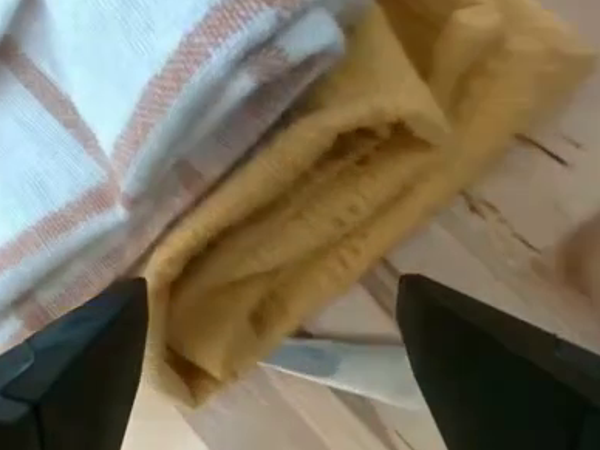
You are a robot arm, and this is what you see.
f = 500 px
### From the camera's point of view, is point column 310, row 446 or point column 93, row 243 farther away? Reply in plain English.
Point column 310, row 446 is farther.

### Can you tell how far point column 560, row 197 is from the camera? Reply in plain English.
14.7 cm, roughly.

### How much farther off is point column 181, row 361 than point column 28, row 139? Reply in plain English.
I'd say 3.6 cm.

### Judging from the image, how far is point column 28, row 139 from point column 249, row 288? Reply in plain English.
I'd say 7.1 cm.

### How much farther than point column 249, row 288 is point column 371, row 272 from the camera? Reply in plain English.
My estimate is 2.5 cm.

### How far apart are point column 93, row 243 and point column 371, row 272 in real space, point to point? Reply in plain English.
Roughly 8.8 cm in a straight line.

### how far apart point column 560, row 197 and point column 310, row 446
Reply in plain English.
It comes to 11.8 cm.

